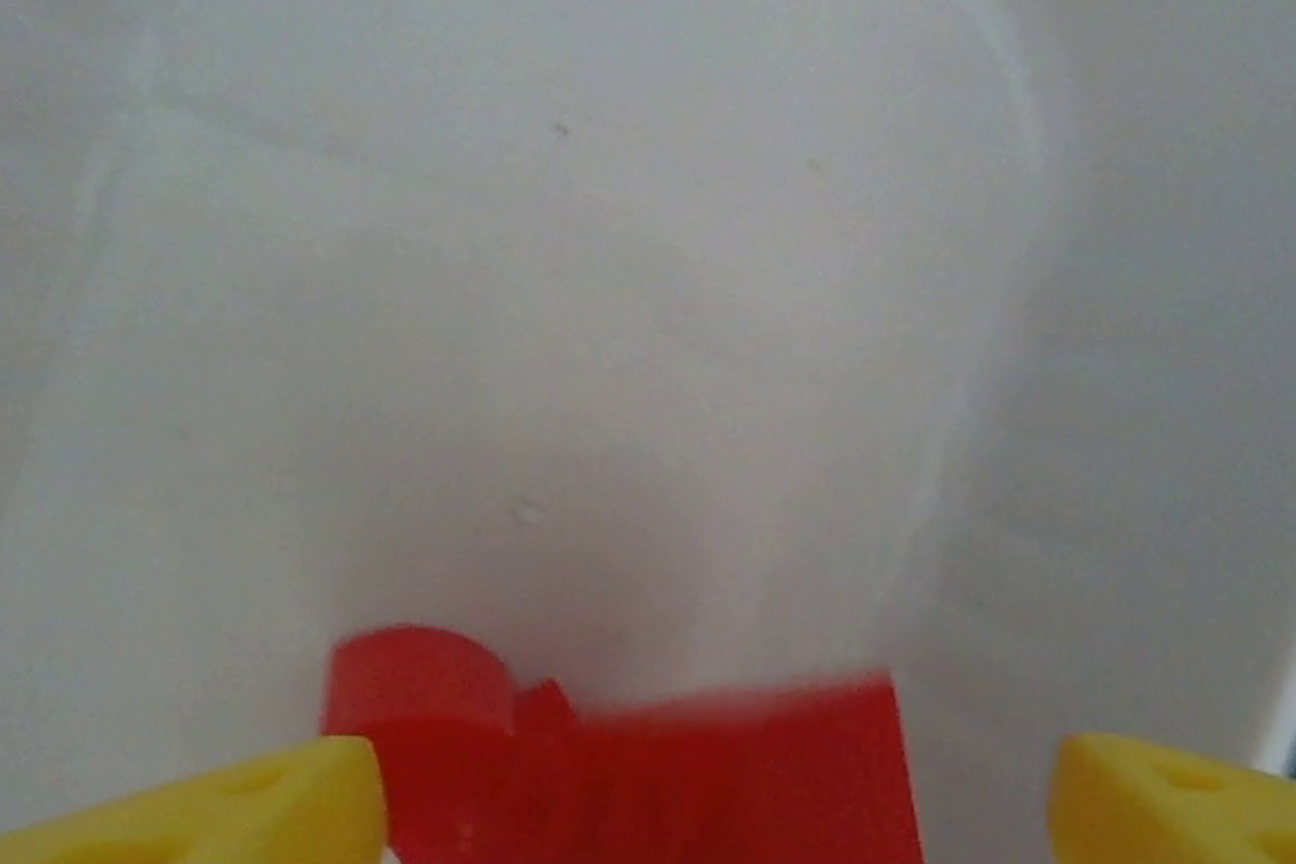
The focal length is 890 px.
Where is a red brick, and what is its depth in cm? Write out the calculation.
Position in the image: (676, 806)
Edge pixels: (388, 806), (912, 806)
Apparent size = 912 − 388 = 524 px
Physical size ≈ 6.1 cm
Depth = focal length × physical size ÷ apparent size = 890 × 6.1 ÷ 524 = 10.4 cm
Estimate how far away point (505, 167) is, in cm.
12.5
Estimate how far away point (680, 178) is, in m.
0.13
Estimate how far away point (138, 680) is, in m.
0.12
